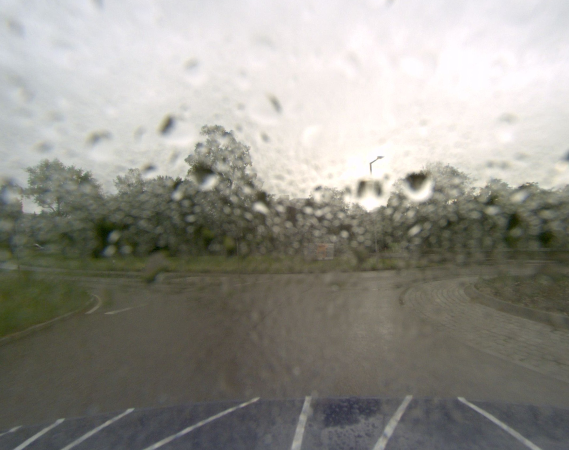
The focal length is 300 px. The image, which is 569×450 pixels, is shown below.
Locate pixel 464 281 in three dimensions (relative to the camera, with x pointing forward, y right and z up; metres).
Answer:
(12.62, 8.17, -2.55)

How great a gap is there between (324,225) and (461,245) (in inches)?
1266

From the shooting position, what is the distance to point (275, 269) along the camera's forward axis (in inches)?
869

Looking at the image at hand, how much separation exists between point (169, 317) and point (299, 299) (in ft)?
13.7

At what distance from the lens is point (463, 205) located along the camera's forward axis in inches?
1676

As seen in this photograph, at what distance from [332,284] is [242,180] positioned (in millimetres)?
34965

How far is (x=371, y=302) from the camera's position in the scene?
8681mm

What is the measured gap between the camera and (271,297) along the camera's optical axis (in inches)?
417

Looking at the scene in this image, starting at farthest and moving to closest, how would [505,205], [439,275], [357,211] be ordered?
[357,211], [505,205], [439,275]

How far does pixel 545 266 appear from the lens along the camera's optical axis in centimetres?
1935

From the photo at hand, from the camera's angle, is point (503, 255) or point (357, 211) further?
point (357, 211)

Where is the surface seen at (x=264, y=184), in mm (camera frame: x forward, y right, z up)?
(53324, -3317, 6893)

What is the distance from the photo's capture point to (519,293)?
7.72 metres

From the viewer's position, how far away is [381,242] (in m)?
56.6

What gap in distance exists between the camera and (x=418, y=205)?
45.8 meters

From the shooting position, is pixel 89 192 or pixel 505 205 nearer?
pixel 505 205

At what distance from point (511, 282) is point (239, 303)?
9.34 meters

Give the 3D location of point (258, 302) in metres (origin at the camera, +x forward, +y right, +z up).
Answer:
(9.74, -0.84, -2.55)

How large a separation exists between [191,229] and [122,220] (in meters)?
16.3

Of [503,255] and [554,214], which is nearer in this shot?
[554,214]

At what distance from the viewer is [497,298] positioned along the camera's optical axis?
7.43 meters

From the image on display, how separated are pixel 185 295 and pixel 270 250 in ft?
189

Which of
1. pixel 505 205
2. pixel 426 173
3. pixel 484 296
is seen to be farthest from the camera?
pixel 426 173
